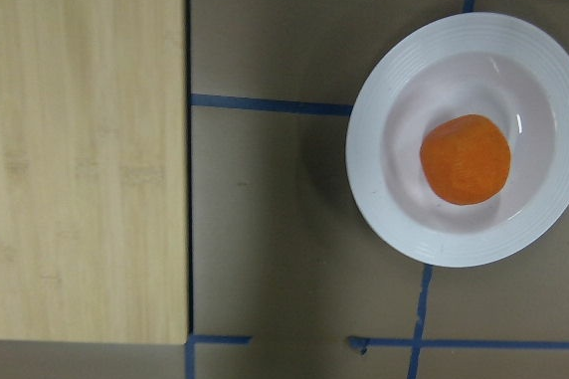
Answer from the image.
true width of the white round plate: 9.2 inches
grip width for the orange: 2.9 inches
